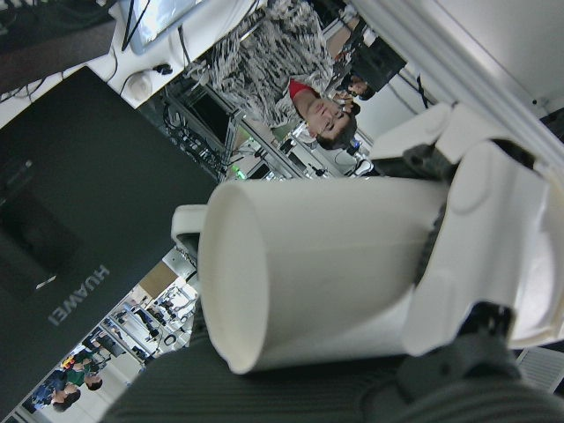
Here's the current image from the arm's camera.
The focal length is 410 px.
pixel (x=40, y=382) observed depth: 0.587 m
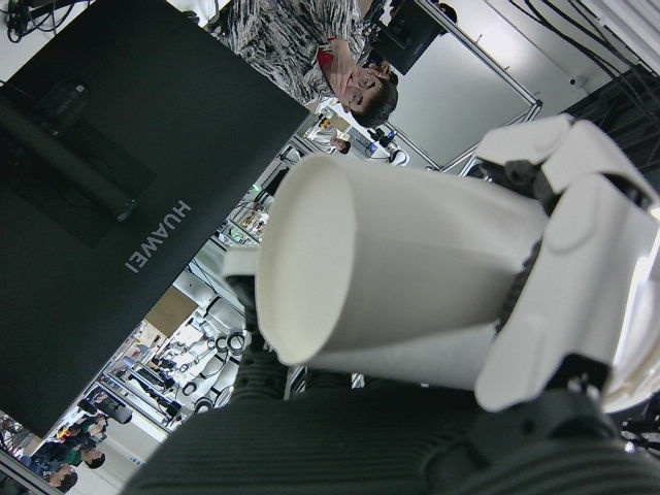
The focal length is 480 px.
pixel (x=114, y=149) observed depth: 0.605 m
